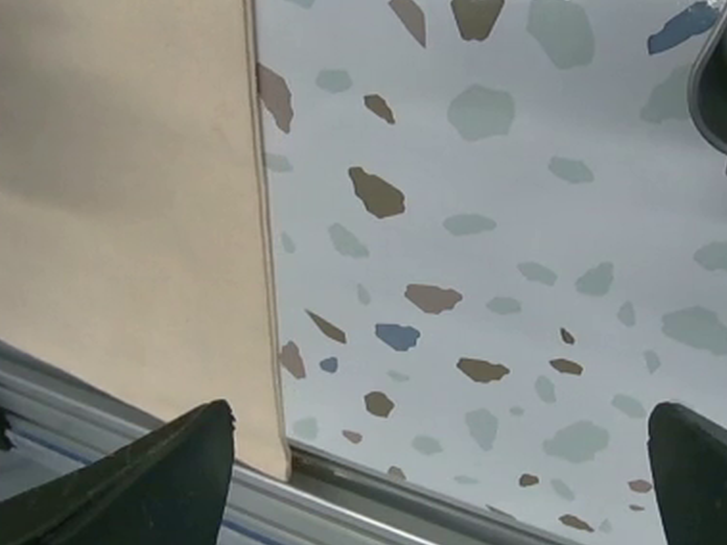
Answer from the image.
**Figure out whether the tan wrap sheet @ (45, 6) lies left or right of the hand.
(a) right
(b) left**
b

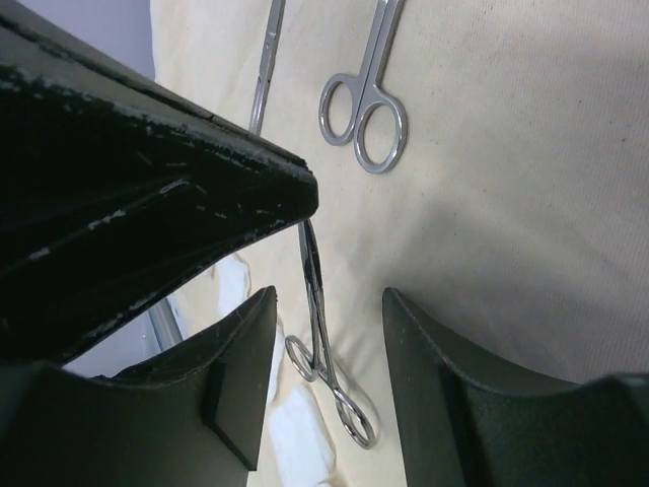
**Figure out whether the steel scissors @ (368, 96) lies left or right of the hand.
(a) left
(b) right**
b

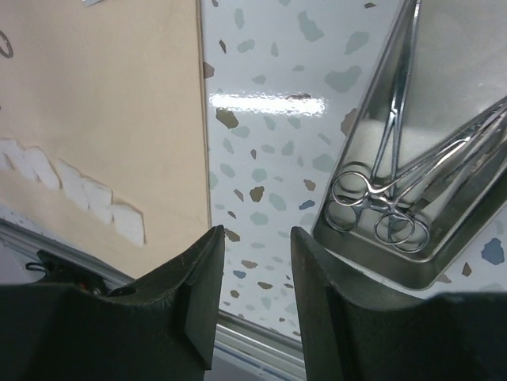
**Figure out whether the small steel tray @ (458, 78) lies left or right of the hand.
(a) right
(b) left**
a

